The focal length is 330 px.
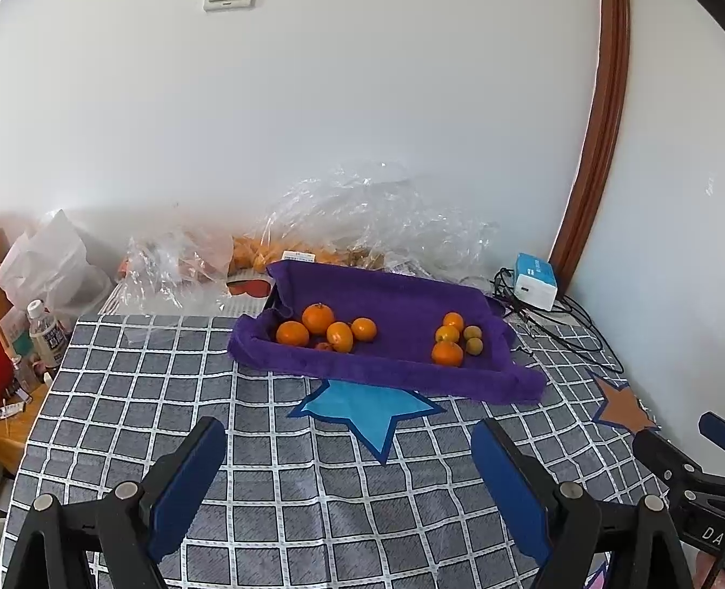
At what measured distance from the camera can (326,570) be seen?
7.59 inches

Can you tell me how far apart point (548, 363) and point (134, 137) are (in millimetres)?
824

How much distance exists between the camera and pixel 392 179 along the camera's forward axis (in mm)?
606

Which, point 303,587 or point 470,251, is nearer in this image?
point 303,587

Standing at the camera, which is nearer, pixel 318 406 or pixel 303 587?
pixel 303 587

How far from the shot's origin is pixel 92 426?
0.799ft

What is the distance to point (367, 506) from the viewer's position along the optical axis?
9.82 inches

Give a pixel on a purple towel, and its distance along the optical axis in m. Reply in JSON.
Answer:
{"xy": [398, 301], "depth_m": 0.534}

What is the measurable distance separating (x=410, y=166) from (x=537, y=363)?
0.418 meters

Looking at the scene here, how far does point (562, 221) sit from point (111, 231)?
103.8 centimetres

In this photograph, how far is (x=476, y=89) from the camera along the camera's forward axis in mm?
538

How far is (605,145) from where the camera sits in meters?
0.565

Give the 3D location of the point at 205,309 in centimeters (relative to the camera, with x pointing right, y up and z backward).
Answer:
(-21.5, -1.8, -42.3)

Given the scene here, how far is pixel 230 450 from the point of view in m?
0.270

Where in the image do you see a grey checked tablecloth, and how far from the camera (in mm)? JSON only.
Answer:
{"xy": [300, 522], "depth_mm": 225}

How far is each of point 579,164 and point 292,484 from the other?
0.861 m

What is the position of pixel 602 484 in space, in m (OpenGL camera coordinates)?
(0.291, -0.214, -0.268)

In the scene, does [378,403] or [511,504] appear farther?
[378,403]

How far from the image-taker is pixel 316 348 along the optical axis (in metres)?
0.364
